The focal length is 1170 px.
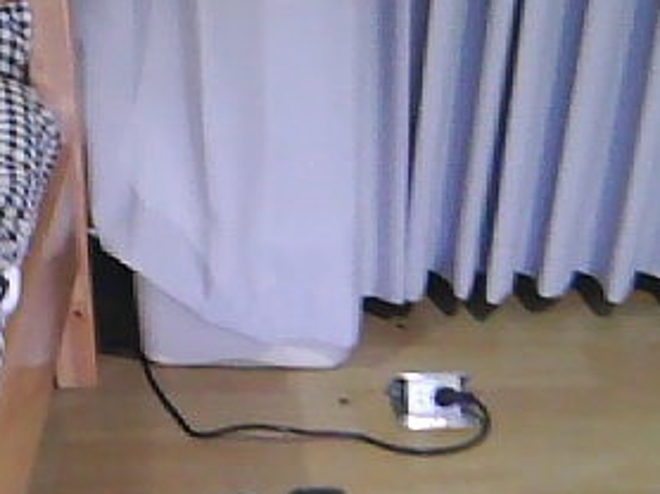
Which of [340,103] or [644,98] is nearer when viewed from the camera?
[340,103]

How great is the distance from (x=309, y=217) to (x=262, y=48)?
0.840 ft

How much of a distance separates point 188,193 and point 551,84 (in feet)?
2.00

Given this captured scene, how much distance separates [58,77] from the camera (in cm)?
155.2

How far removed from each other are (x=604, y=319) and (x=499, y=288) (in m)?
0.20

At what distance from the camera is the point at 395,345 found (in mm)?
1937

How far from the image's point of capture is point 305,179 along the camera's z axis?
171.7 centimetres

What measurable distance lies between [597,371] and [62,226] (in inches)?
35.27

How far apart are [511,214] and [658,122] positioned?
26.6cm

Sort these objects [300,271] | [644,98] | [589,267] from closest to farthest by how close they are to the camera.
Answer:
[300,271], [644,98], [589,267]

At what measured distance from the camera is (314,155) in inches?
67.22

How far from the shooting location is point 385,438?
1705mm

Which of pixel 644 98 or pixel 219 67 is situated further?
pixel 644 98

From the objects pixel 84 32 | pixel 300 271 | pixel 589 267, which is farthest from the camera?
pixel 589 267

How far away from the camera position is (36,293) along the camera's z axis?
124.7 cm

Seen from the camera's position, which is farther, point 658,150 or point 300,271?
point 658,150

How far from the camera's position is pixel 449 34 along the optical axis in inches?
70.48

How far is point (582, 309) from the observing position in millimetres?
2074

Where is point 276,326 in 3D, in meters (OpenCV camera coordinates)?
(-0.081, 0.121, 1.777)

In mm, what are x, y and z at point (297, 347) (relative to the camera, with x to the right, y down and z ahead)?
(-50, 158, 1820)

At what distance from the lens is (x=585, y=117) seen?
188.8 centimetres

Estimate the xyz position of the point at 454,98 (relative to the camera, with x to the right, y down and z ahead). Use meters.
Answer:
(0.195, -0.233, 1.869)

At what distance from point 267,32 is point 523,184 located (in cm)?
51.9
